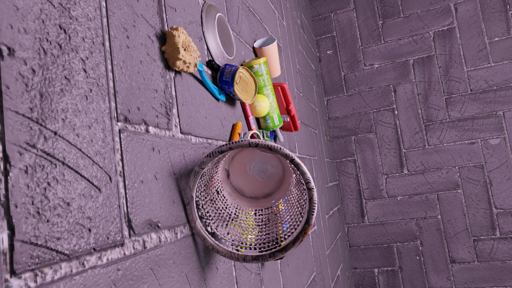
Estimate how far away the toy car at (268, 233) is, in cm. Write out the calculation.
Edges: (280, 200), (279, 259)
Real size across the view ≈ 15.3 cm
Apparent size = √((280 - 279)² + (259 - 200)²) = 59 px
Focal length ≈ 370 px
Depth = focal length × real size / apparent size = 370 × 15.3 / 59 = 95.9 cm
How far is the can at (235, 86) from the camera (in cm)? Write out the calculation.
Edges: (238, 65), (238, 100)
Real size across the view ≈ 8.7 cm
Apparent size = 100 - 65 = 35 px
Depth = focal length × real size / apparent size = 370 × 8.7 / 35 = 92.0 cm
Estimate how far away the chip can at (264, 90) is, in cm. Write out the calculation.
Edges: (252, 58), (274, 130)
Real size across the view ≈ 22.5 cm
Apparent size = √((274 - 252)² + (130 - 58)²) = 75 px
Depth = focal length × real size / apparent size = 370 × 22.5 / 75 = 111.0 cm
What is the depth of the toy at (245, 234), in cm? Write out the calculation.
Edges: (240, 213), (250, 249)
Real size across the view ≈ 8.3 cm
Apparent size = √((250 - 240)² + (249 - 213)²) = 37 px
Depth = focal length × real size / apparent size = 370 × 8.3 / 37 = 83.0 cm
